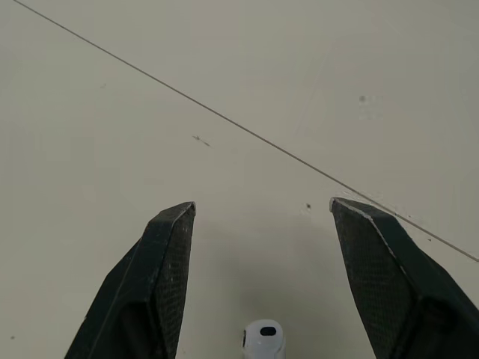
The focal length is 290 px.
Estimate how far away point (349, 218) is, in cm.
8.8
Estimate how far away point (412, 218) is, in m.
0.14
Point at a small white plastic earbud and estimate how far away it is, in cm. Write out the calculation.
Location: (263, 341)
Endpoints: (243, 338), (284, 338)
Size in the image = 284 − 243 = 41 px
Real size ≈ 1.5 cm
Distance = focal length × real size / size in the image = 290 × 1.5 / 41 = 10.6 cm
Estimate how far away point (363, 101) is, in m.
0.18
